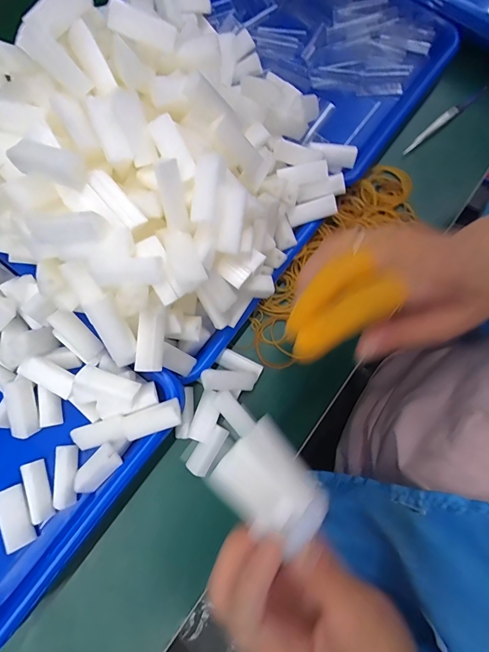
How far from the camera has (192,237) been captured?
24.9 centimetres

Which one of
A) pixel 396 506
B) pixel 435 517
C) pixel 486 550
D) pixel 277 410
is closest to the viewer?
pixel 486 550

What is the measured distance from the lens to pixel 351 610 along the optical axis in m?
0.176

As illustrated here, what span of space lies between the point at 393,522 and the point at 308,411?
0.348 ft

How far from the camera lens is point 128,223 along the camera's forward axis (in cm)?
23.4

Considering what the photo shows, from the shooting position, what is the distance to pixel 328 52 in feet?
1.315

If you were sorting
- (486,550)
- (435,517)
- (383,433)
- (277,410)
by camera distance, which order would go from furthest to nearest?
(383,433) > (277,410) > (435,517) > (486,550)

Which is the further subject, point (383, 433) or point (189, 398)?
point (383, 433)

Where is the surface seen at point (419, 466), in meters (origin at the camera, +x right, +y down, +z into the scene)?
(0.142, 0.115, 0.285)

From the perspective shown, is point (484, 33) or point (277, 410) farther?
point (484, 33)

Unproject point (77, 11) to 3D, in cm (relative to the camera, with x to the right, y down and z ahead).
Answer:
(-11.3, -21.3, 23.5)

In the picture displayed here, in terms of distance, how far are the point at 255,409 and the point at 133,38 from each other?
30.9 centimetres

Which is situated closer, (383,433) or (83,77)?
(83,77)

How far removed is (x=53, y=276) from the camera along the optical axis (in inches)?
9.46

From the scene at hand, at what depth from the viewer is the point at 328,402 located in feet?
1.070

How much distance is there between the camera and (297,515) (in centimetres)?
17.1

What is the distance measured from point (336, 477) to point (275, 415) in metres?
0.090

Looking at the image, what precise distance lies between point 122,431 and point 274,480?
149mm

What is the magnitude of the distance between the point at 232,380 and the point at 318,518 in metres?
0.151

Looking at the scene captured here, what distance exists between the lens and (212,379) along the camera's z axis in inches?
11.84

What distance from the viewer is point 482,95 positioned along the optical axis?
1.274 ft

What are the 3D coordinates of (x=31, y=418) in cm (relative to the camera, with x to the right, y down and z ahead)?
(-17.4, 7.6, 28.4)

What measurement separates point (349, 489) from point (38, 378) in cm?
28.3
